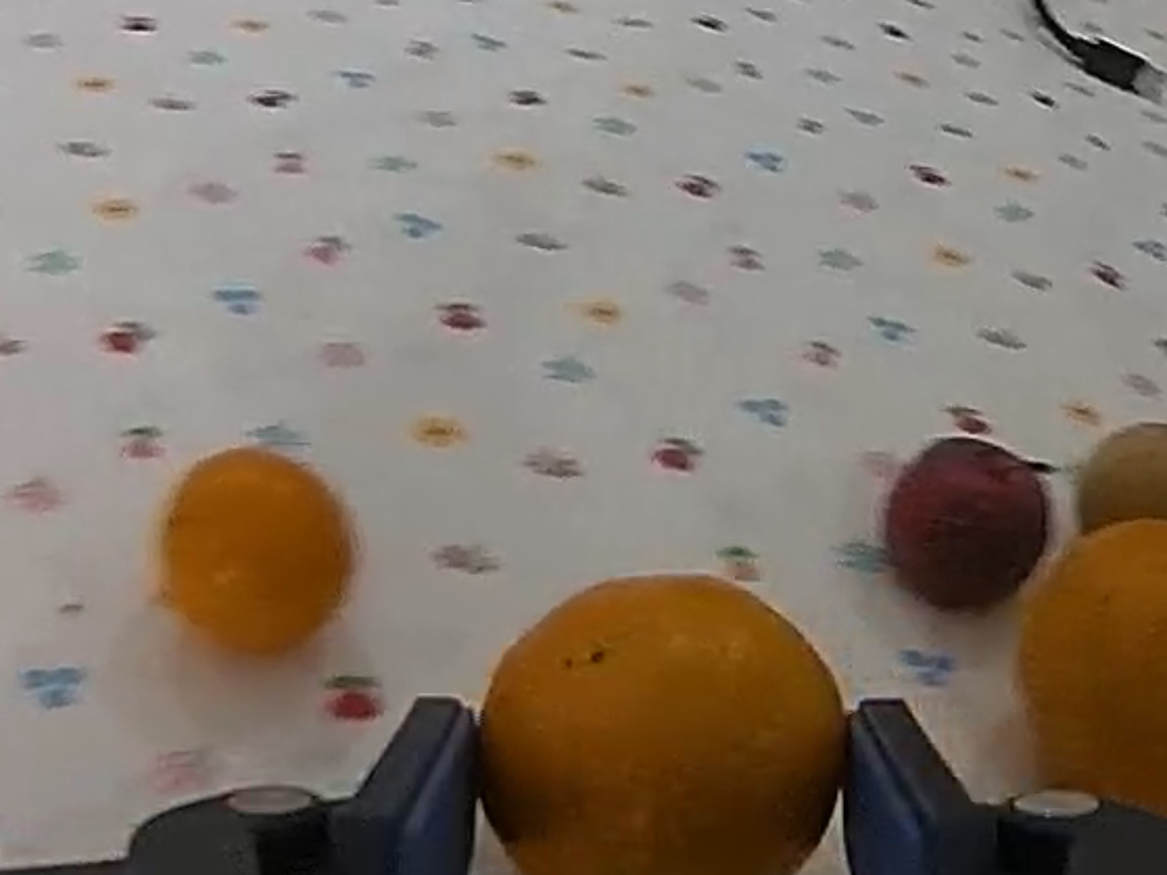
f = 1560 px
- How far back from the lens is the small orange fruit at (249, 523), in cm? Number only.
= 18.4
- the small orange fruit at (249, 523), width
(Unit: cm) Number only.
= 2.5
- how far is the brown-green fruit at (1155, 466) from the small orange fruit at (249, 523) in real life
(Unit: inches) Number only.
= 5.4
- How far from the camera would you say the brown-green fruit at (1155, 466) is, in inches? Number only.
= 9.3
